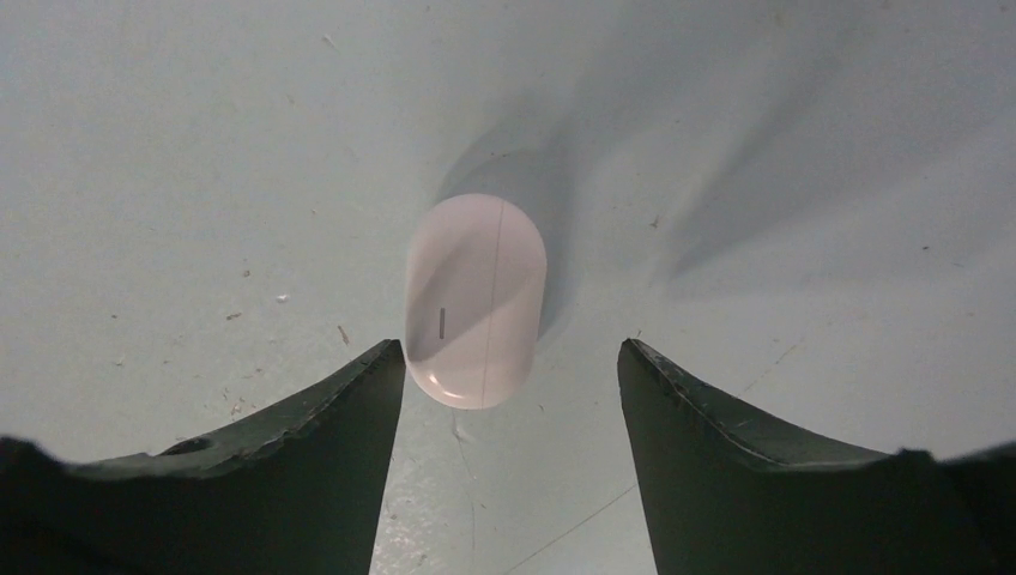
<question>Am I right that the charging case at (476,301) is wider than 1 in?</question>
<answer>Yes.</answer>
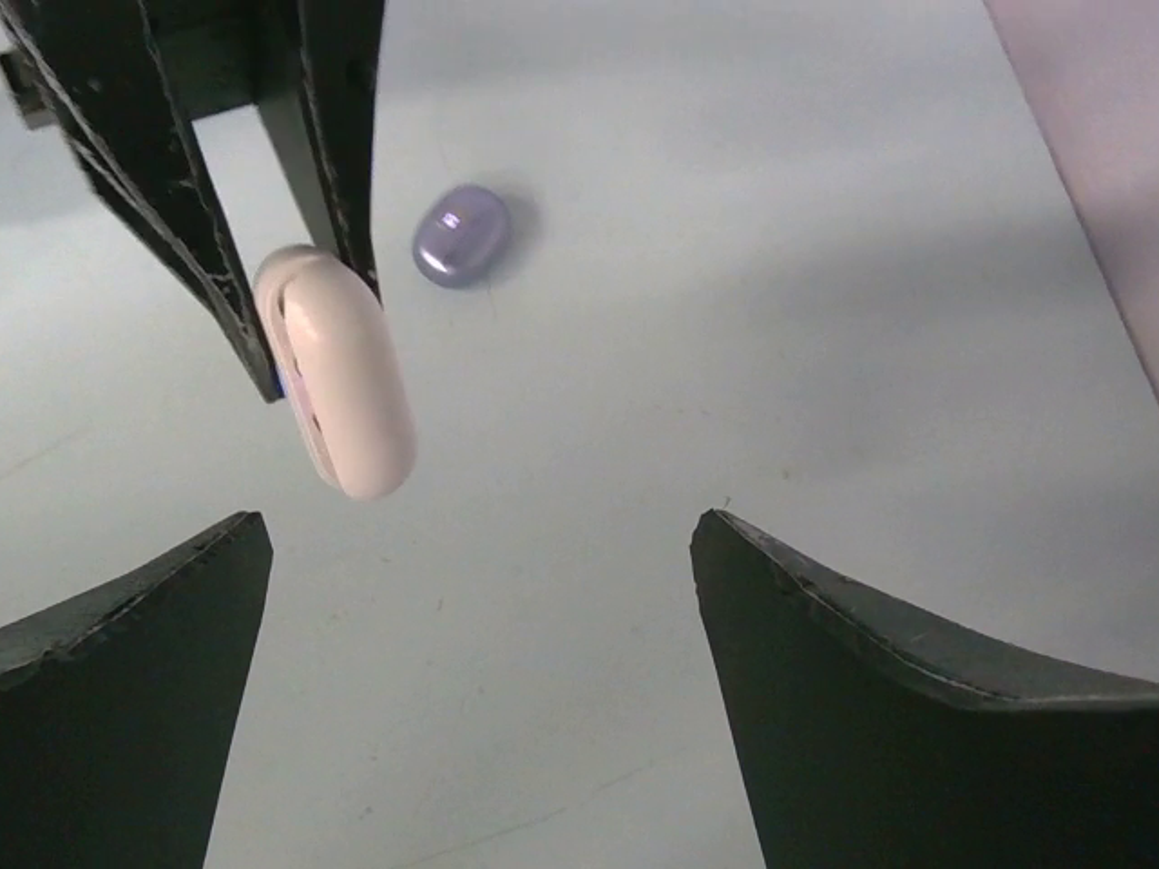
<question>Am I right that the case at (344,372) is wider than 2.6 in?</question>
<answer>No.</answer>
